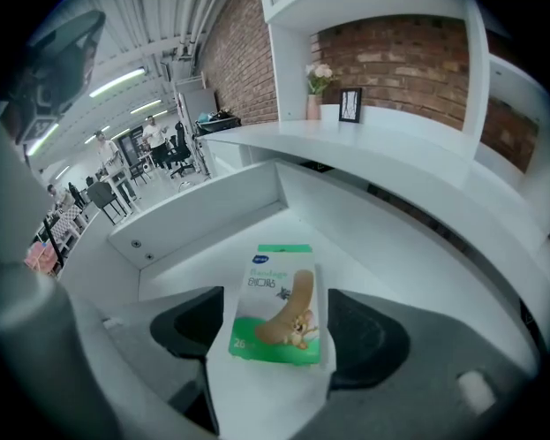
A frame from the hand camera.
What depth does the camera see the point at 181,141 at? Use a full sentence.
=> The range from the camera to the point at 181,141 is 245.8 centimetres.
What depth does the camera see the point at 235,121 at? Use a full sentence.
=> The range from the camera to the point at 235,121 is 101.1 centimetres.
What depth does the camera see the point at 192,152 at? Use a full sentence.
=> The range from the camera to the point at 192,152 is 254.4 centimetres.
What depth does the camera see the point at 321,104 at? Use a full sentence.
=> The range from the camera to the point at 321,104 is 56.8 centimetres.
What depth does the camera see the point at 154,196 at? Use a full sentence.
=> The range from the camera to the point at 154,196 is 200.7 centimetres.
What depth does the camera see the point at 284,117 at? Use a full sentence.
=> The range from the camera to the point at 284,117 is 57.3 centimetres.
